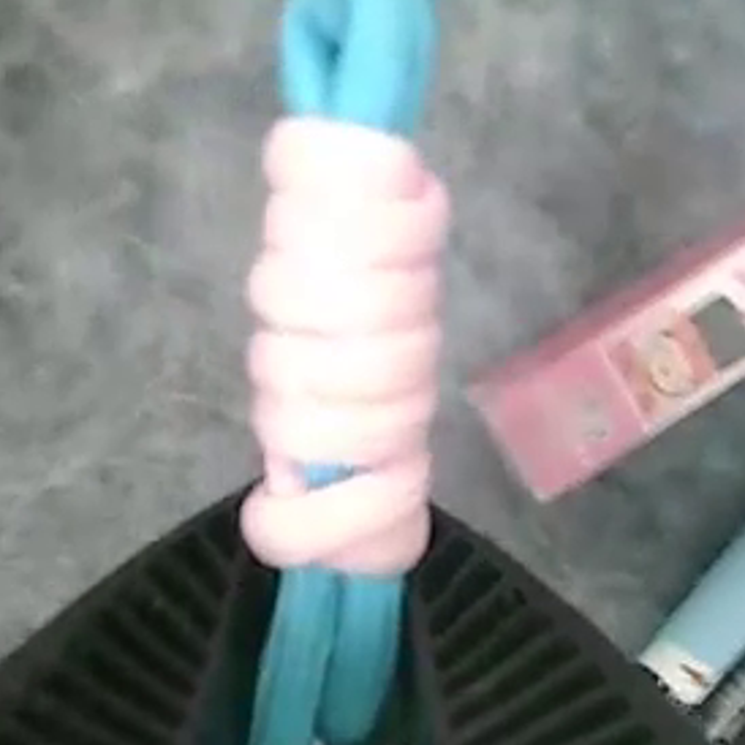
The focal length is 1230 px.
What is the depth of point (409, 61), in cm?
10.5
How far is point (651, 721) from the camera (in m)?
0.095
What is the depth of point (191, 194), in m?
0.171
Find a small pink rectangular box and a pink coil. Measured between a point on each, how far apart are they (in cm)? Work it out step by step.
Small pink rectangular box: pixel (653, 352), depth ≈ 16.6 cm
Pink coil: pixel (346, 275), depth ≈ 10.7 cm
Difference across the image ≈ 4.1 cm
Depth difference = 16.6 − 10.7 = 5.9 cm
Straight-line distance = √(difference across the image² + depth difference²) = √(4.1² + 5.9²) = 7.2 cm
